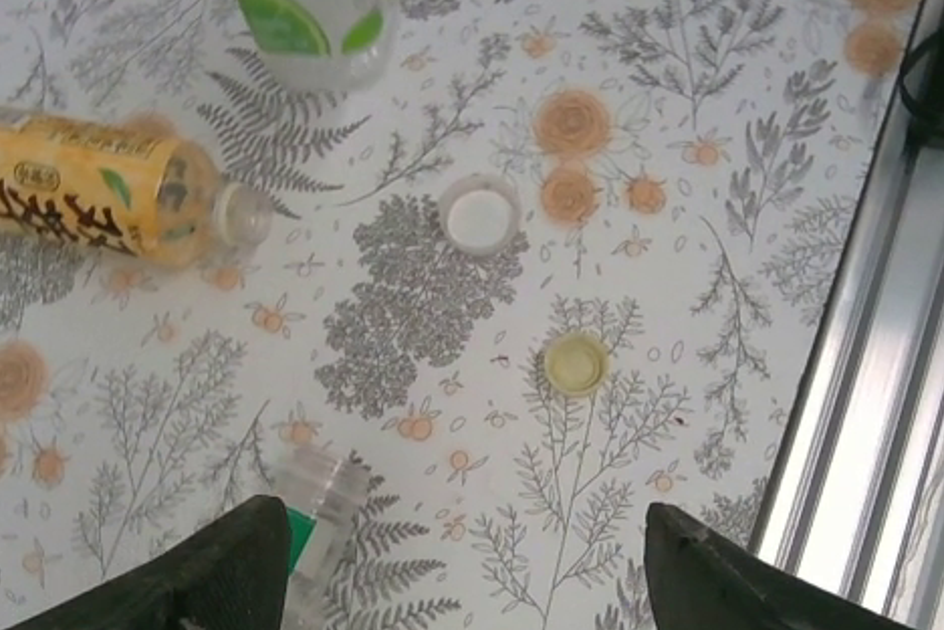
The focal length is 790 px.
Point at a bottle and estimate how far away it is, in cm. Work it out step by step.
Position in the image: (13, 170)
Endpoints: (46, 238), (71, 119)
Span in pixels = sqrt((71 - 46)^2 + (238 - 119)^2) = 122 px
Real span ≈ 5.9 cm
Depth = focal length * real span / span in pixels = 790 * 5.9 / 122 = 38.2 cm
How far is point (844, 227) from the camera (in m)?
0.388
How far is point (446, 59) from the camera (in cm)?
43.1
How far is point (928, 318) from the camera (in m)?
0.374
